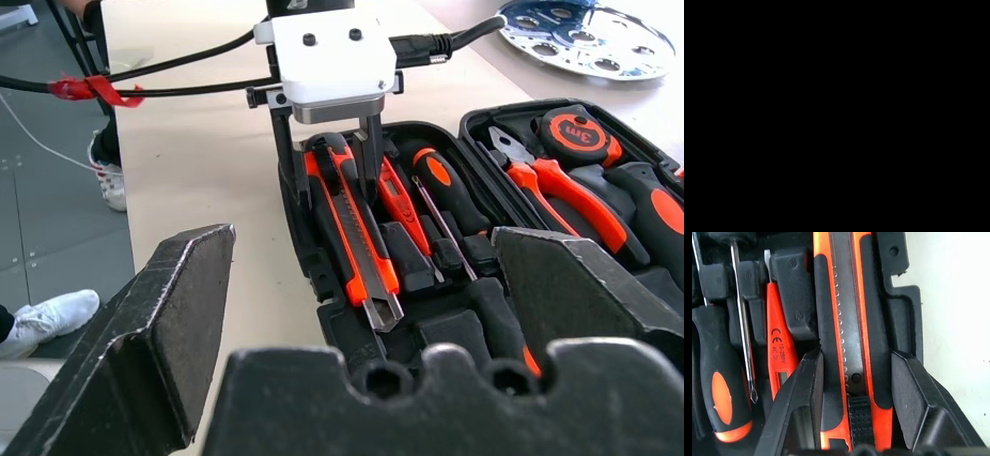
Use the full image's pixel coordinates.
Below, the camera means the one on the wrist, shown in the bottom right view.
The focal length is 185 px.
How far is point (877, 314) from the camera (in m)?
0.087
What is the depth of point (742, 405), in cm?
10.4
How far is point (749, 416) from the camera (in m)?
0.107
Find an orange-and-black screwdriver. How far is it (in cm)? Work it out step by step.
Location: (720, 386)
Opposite edges: (708, 299), (734, 441)
Size in the image = sqrt((734 - 708)^2 + (441 - 299)^2) = 144 px
True size ≈ 8.3 cm
Distance from the camera = focal length * true size / size in the image = 185 * 8.3 / 144 = 10.7 cm
